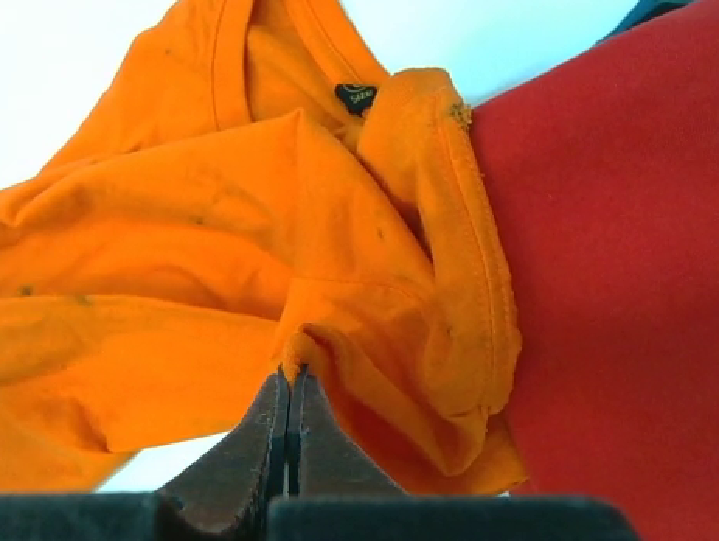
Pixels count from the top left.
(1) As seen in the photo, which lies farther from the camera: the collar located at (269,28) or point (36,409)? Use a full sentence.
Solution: Checking the collar located at (269,28) against point (36,409), the farther from the camera turns out to be point (36,409).
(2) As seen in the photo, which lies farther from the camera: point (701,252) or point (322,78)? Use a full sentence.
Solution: Checking point (701,252) against point (322,78), the farther from the camera turns out to be point (322,78).
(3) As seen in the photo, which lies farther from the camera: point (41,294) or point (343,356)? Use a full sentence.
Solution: Checking point (41,294) against point (343,356), the farther from the camera turns out to be point (41,294).
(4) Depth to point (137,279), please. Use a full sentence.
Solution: Relative to the camera, point (137,279) sits at a depth of 326 millimetres.
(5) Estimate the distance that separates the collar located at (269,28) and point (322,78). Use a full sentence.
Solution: The segment joining the collar located at (269,28) and point (322,78) has a length of 38 millimetres.
